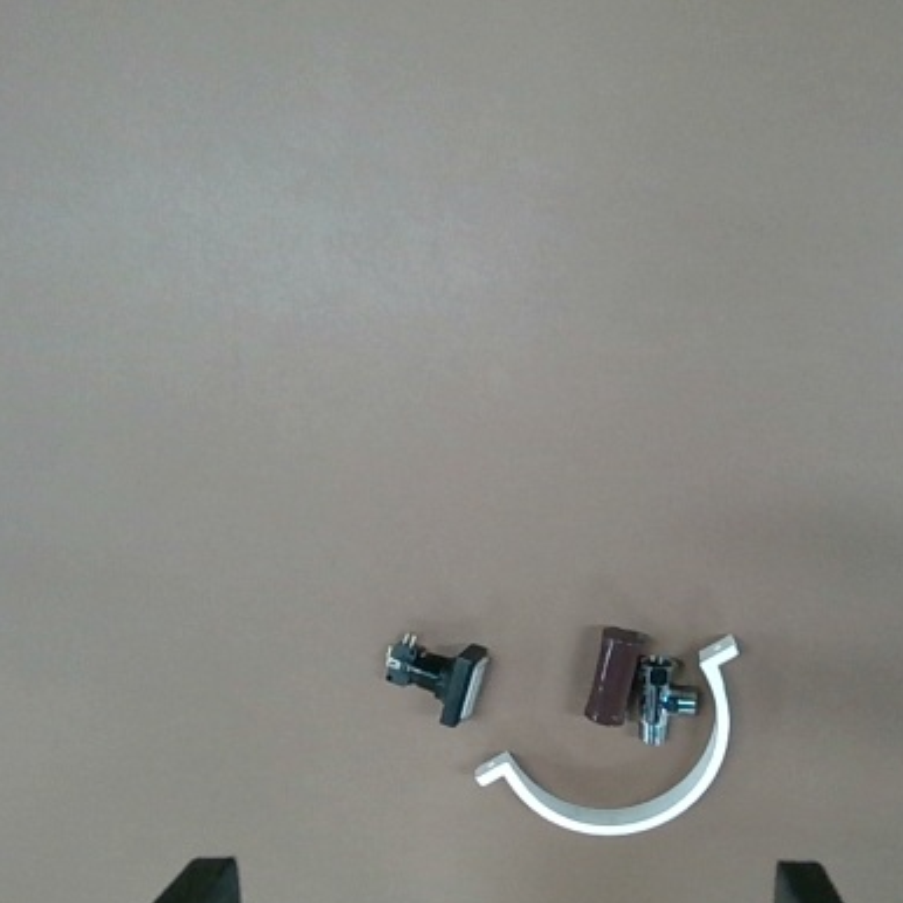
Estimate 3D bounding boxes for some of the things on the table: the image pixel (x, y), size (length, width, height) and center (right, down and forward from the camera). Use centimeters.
1. brown plastic block: [621, 651], [6.0, 2.9, 2.5], [10.8, 14.6, 58.3] cm
2. black metal connector: [457, 681], [6.4, 5.1, 2.7], [-1.1, 15.3, 60.1] cm
3. white curved plastic strip: [635, 819], [19.5, 9.5, 2.4], [12.2, 20.8, 58.7] cm

